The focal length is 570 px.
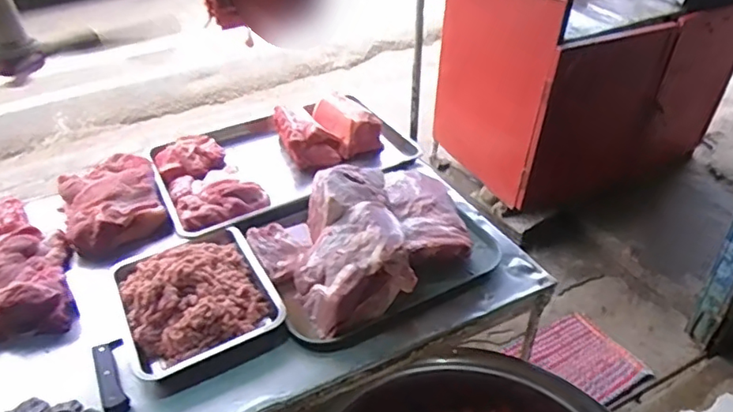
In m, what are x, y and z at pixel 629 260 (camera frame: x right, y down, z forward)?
(0.949, 0.196, 2.050)

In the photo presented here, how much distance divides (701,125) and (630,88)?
0.58 metres

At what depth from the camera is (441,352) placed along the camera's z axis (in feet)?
3.23

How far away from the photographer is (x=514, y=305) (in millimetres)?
1028

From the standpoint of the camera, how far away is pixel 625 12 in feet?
6.40

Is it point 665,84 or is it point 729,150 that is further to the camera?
point 729,150

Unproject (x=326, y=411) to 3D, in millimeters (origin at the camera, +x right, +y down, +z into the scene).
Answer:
(-66, 339, 935)

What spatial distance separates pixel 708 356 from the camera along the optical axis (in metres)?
1.72

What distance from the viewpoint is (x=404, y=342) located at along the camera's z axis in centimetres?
95.5

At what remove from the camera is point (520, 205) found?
2056 mm

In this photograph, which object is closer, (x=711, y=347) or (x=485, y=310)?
(x=485, y=310)

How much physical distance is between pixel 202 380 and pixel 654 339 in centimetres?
147.9

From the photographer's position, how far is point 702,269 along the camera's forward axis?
6.082 ft

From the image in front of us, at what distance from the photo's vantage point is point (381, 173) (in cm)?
114.6

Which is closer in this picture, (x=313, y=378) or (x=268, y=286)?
(x=313, y=378)

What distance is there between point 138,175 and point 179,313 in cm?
40.5

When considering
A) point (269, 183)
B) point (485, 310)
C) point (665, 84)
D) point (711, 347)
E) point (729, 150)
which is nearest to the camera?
point (485, 310)

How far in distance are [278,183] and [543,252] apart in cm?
115.8

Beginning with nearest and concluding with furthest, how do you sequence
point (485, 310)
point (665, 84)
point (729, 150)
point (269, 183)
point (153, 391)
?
point (153, 391) → point (485, 310) → point (269, 183) → point (665, 84) → point (729, 150)

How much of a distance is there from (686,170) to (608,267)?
1.986ft

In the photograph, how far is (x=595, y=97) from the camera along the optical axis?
1.86 meters

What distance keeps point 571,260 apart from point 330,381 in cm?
140.2

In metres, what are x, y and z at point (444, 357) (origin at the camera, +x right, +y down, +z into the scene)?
(0.136, 0.264, 0.989)
